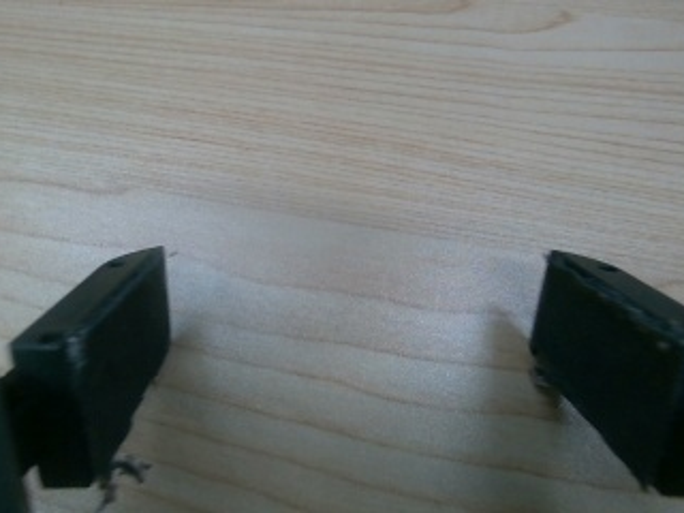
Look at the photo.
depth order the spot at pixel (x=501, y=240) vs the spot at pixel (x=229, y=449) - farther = the spot at pixel (x=501, y=240)
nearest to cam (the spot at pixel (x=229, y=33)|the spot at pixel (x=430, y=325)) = the spot at pixel (x=430, y=325)
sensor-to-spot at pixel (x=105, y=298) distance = 2.7 inches
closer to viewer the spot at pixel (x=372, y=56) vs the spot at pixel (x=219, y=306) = the spot at pixel (x=219, y=306)
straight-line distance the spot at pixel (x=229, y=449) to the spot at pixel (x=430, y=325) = 2.0 inches
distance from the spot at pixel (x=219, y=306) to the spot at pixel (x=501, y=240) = 2.8 inches
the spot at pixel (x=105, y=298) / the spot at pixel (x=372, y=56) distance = 4.5 inches
